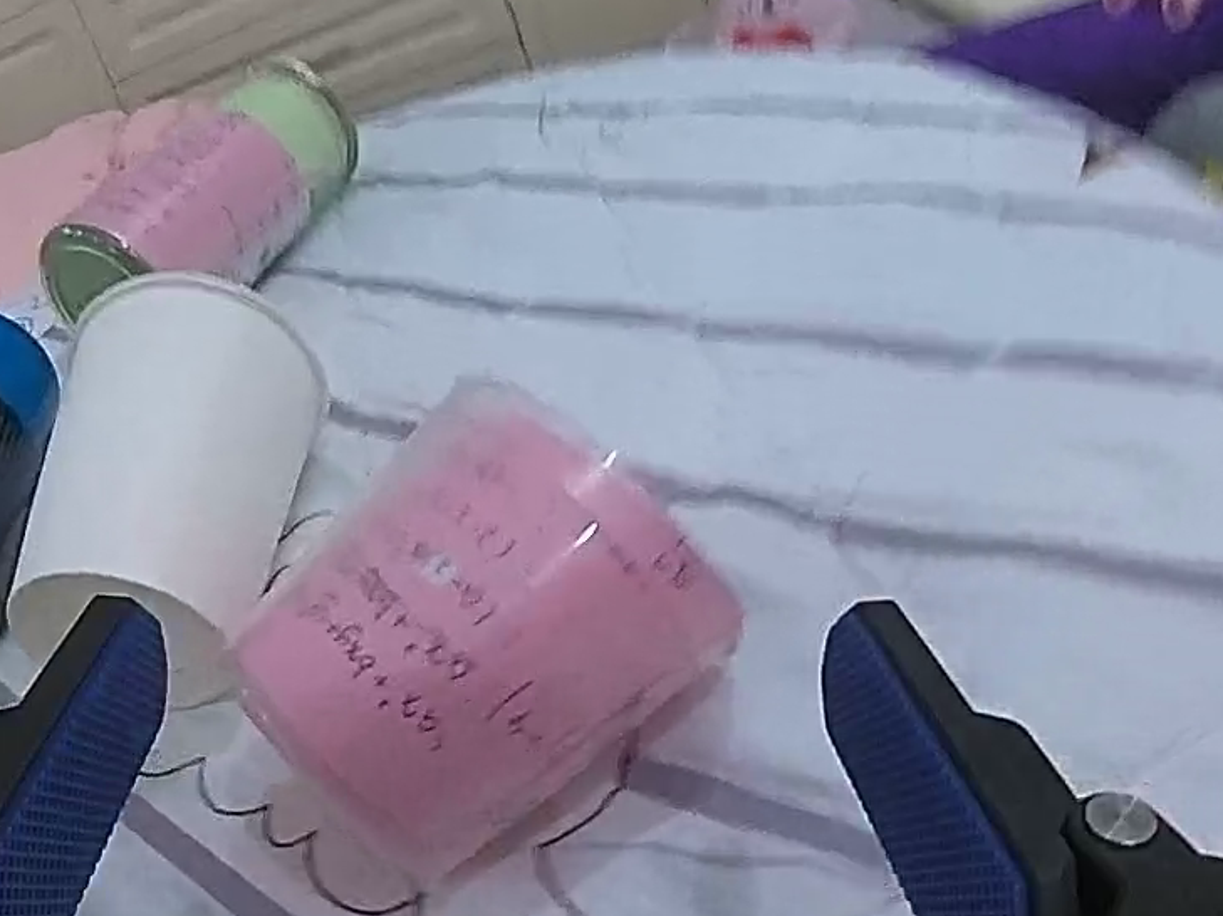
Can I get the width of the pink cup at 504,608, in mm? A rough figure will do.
Around 65 mm.
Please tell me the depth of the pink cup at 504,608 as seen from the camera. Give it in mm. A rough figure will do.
Around 150 mm.
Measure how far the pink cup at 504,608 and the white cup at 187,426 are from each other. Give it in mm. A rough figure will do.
Around 102 mm.
